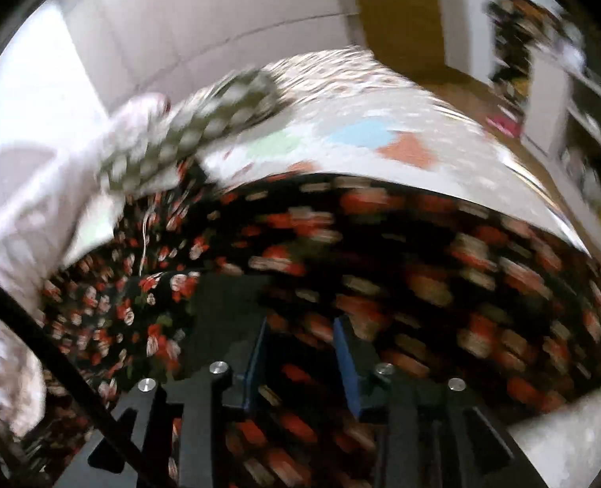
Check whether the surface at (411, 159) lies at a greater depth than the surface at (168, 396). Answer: Yes.
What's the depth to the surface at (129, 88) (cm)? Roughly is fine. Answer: 138cm.
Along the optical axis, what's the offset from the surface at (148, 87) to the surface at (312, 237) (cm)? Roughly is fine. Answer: -126cm.
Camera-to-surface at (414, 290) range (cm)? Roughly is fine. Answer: 14cm.
